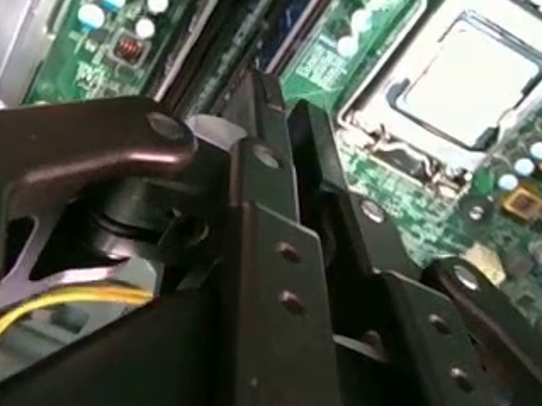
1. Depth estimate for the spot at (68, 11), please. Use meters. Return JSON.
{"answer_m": 0.203}
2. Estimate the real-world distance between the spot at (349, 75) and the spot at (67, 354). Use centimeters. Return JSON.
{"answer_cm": 15.9}
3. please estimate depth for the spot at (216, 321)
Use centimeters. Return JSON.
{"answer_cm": 8.7}
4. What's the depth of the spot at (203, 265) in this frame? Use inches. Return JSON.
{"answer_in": 4.5}
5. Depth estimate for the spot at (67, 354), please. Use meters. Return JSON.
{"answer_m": 0.073}
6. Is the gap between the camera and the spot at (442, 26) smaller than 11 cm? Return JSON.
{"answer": false}
